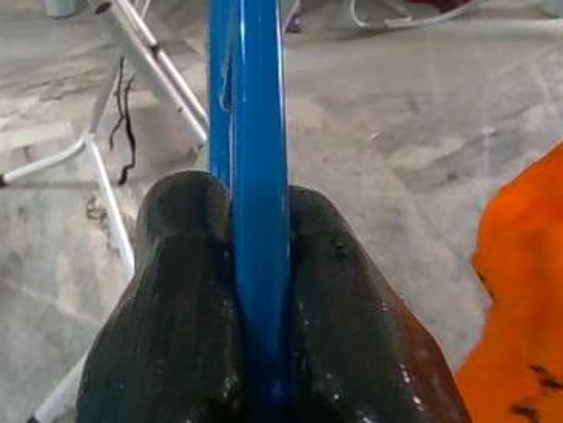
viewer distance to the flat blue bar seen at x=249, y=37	8.0 cm
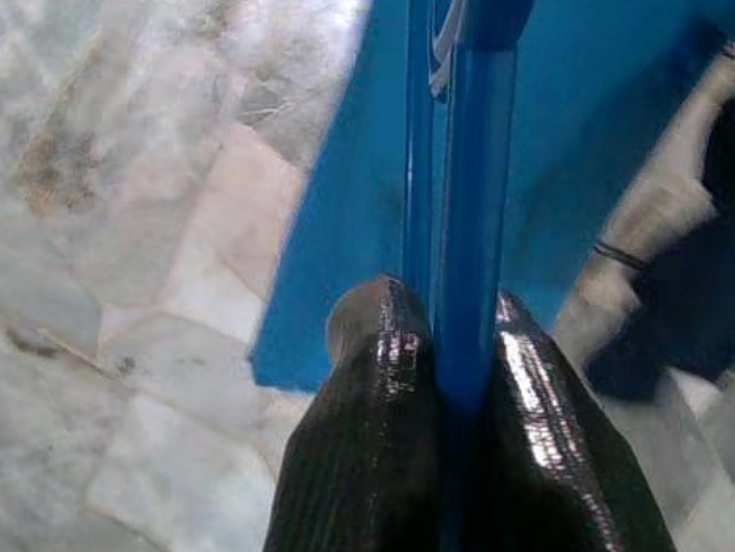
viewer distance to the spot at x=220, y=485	83.9 cm
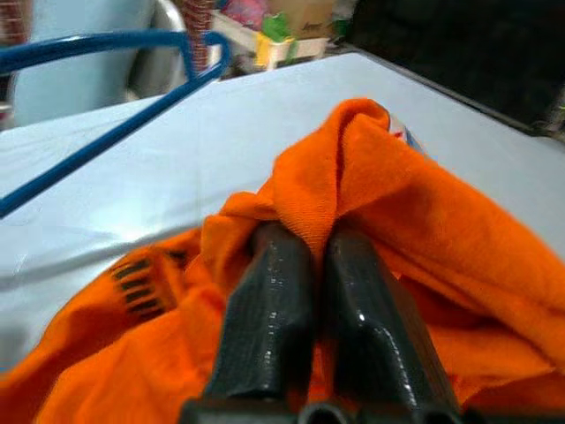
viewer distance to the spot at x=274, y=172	9.1 cm
